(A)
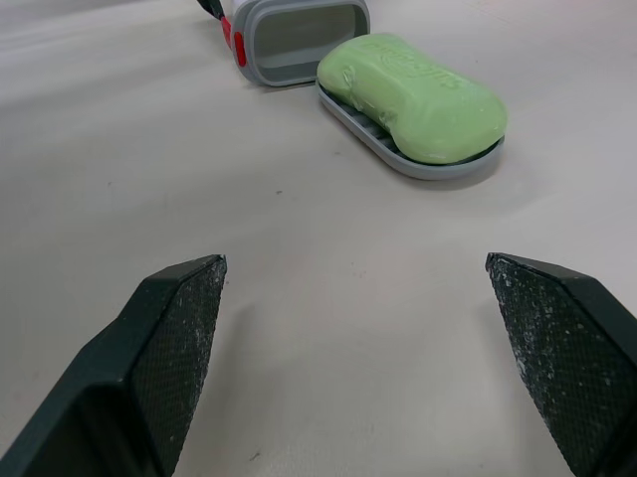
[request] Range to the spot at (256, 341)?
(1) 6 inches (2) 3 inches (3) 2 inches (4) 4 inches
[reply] (4) 4 inches
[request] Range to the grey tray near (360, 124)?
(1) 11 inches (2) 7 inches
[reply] (2) 7 inches
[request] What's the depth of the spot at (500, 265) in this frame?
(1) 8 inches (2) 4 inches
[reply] (2) 4 inches
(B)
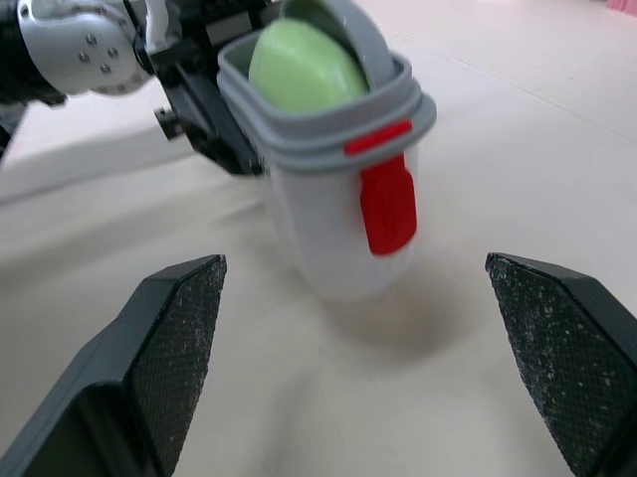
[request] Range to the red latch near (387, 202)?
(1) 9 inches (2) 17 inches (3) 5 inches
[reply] (3) 5 inches
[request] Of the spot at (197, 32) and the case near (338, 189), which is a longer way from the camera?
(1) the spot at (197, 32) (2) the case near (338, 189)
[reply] (1) the spot at (197, 32)
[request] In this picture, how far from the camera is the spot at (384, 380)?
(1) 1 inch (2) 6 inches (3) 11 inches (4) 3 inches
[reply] (2) 6 inches
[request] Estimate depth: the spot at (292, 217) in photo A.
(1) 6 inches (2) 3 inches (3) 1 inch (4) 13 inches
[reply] (1) 6 inches
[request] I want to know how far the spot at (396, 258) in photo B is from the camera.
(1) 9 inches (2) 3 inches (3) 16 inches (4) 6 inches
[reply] (4) 6 inches
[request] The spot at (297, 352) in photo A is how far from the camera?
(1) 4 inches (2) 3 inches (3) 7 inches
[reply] (1) 4 inches
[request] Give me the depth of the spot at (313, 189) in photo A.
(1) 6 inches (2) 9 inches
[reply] (1) 6 inches
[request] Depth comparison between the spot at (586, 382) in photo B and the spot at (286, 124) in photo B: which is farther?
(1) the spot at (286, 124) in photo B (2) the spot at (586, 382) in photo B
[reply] (1) the spot at (286, 124) in photo B
